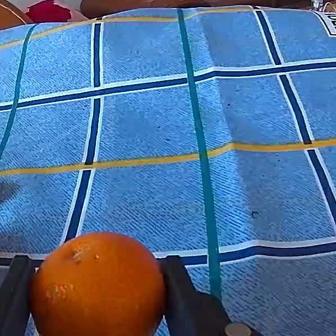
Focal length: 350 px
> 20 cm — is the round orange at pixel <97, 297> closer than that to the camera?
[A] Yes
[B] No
A
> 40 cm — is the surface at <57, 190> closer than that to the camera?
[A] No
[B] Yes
B
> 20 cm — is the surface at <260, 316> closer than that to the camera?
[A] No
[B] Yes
B
